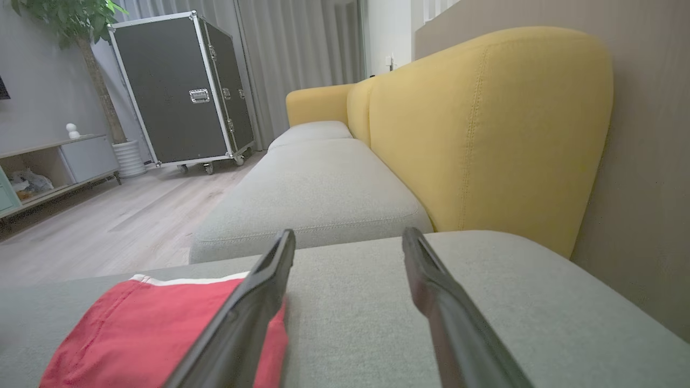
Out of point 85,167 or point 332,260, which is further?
point 85,167

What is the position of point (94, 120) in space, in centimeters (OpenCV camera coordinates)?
(-256.0, -97.0, 261.7)

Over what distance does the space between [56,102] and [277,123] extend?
205.3 centimetres

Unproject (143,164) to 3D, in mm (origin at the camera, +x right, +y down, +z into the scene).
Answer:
(-2364, -601, 3070)

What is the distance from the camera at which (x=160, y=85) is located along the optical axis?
2.153 metres

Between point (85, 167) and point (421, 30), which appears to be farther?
point (85, 167)

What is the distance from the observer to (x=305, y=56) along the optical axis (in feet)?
10.200

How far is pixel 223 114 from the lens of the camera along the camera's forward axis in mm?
2317

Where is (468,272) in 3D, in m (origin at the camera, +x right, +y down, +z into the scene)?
(0.156, 0.072, 0.334)

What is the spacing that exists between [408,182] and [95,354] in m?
0.745

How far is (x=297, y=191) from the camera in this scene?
0.693 meters

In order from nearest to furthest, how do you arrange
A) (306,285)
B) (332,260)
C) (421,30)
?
1. (306,285)
2. (332,260)
3. (421,30)

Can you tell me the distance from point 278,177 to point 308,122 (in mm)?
1981

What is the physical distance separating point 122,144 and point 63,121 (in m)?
0.472

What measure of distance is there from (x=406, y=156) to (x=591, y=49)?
1.497 feet

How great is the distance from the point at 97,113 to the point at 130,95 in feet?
3.083

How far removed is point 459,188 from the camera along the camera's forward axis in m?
0.542

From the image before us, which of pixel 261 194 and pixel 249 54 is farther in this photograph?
pixel 249 54

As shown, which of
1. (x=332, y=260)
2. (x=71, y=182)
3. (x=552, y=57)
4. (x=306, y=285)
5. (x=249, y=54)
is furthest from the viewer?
(x=249, y=54)

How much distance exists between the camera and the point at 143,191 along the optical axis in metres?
2.228

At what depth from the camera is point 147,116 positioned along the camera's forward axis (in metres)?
2.233

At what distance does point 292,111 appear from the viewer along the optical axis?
8.552 ft

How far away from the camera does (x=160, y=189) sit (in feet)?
7.224
